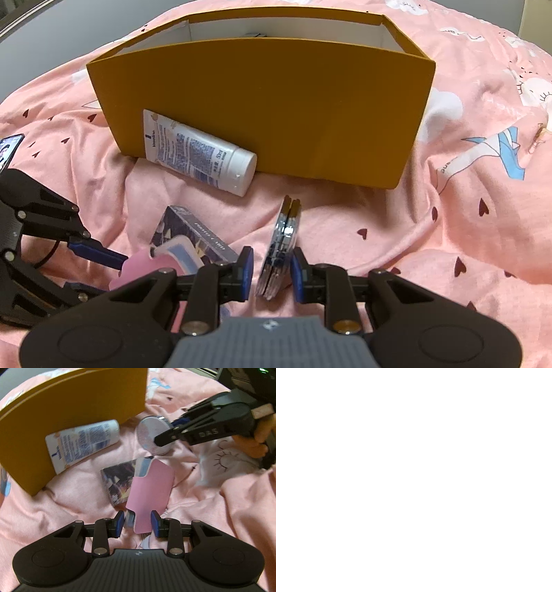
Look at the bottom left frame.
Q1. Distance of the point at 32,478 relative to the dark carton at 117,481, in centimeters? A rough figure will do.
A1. approximately 13 centimeters

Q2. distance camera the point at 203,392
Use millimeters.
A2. approximately 255 millimeters

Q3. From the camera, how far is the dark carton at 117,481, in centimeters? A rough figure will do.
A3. approximately 19 centimeters

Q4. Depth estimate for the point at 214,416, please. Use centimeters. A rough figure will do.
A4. approximately 10 centimeters

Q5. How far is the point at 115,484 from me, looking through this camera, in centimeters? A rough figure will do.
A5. approximately 19 centimeters

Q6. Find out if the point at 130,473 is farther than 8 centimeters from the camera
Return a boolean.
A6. true

